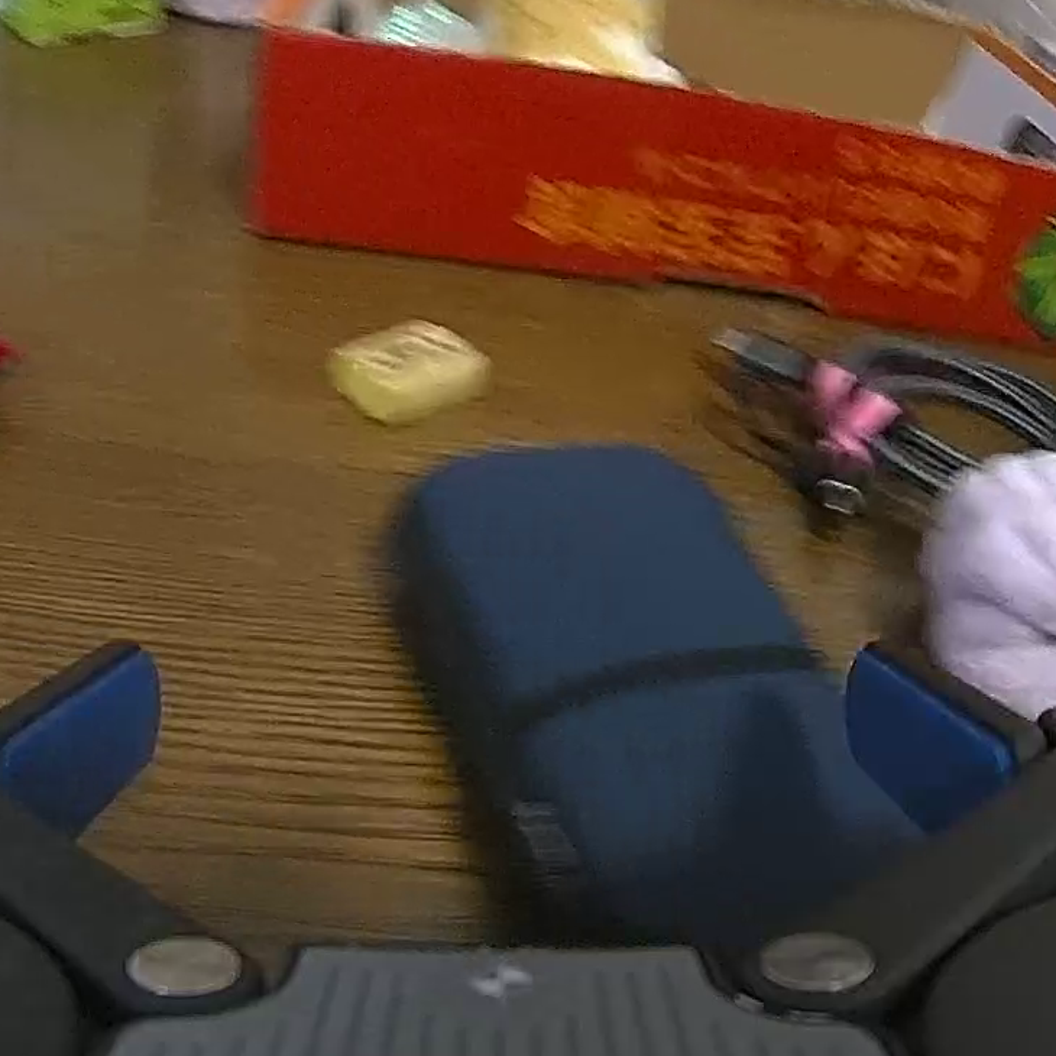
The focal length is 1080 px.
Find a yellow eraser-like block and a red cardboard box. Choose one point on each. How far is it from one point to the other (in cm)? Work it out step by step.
Yellow eraser-like block: at (410, 371), depth ≈ 27.2 cm
Red cardboard box: at (699, 204), depth ≈ 32.6 cm
Offset across the image ≈ 9.9 cm
Depth offset = 32.6 − 27.2 = 5.4 cm
Total distance = √(offset across the image² + depth offset²) = √(9.9² + 5.4²) = 11.3 cm
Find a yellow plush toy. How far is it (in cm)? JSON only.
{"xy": [583, 2], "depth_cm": 34.5}
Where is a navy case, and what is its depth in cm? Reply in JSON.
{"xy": [627, 667], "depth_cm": 17.7}
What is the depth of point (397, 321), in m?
0.309
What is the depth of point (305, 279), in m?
0.322
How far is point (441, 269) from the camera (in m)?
0.337
